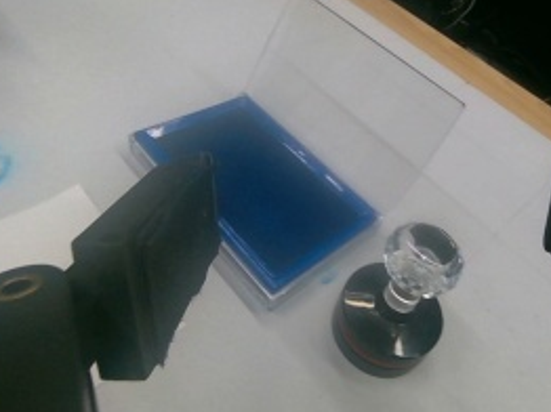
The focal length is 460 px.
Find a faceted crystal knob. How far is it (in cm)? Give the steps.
Location: (423, 255)
Opposite edges: (385, 266), (460, 270)
Size in pixels = √((460 − 385)² + (270 − 266)²) = 75 px
True size ≈ 3.2 cm
Depth = focal length × true size / size in pixels = 460 × 3.2 / 75 = 19.6 cm
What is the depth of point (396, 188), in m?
0.28
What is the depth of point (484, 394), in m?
0.23
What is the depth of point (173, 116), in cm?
31.2
